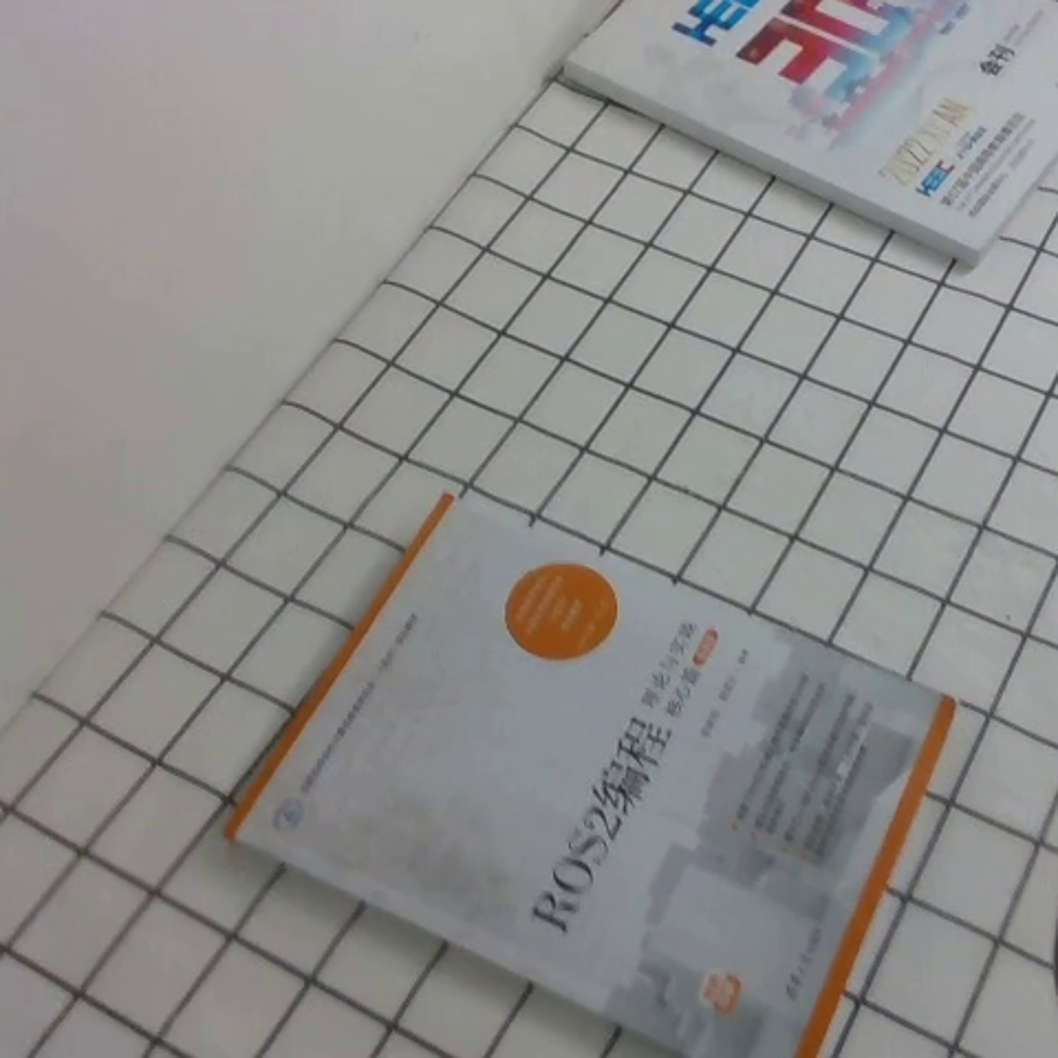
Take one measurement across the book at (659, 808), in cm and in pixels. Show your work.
Actual size: about 25.8 cm
Edge pixels: (332, 668), (877, 902)
Size in the image = sqrt((877 - 332)^2 + (902 - 668)^2) = 593 px
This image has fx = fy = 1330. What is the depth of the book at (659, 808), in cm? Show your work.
Depth = focal length * actual size / size in the image = 1330 * 25.8 / 593 = 57.9 cm
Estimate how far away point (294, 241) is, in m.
0.652
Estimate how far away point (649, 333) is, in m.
0.730
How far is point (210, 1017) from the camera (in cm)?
53.3
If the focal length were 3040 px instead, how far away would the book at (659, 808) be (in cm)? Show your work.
Depth = focal length * actual size / size in the image = 3040 * 25.8 / 593 = 132.3 cm
